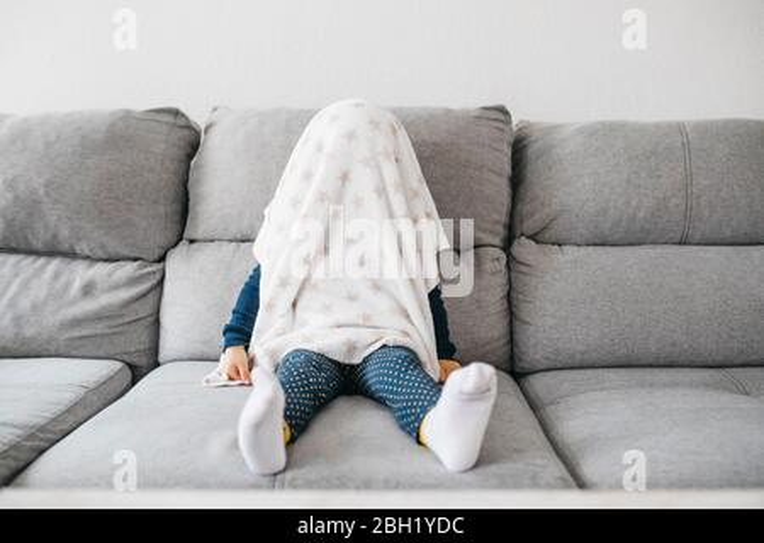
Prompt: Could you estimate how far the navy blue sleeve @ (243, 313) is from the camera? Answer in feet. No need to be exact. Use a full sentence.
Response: Measured from the camera, the navy blue sleeve @ (243, 313) is 5 feet away.

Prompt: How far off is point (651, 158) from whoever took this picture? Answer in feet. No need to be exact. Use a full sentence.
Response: The range from the camera to point (651, 158) is 6 feet.

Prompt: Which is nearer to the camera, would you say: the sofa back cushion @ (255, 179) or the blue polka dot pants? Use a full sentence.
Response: Looking at the sofa back cushion @ (255, 179) and the blue polka dot pants, what sits nearer the lens is the blue polka dot pants.

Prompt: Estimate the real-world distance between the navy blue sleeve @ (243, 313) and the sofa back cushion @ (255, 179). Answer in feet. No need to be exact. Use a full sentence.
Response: The 3D distance between the navy blue sleeve @ (243, 313) and the sofa back cushion @ (255, 179) comes to 1 foot.

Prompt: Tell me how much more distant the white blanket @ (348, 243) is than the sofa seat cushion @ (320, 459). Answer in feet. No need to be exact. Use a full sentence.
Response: Along the depth axis, the white blanket @ (348, 243) lies beyond the sofa seat cushion @ (320, 459) by 1 foot.

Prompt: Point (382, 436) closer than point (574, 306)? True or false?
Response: true

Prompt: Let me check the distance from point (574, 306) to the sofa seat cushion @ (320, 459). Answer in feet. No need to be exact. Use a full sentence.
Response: A straight line from point (574, 306) to the sofa seat cushion @ (320, 459) would be 2 feet long.

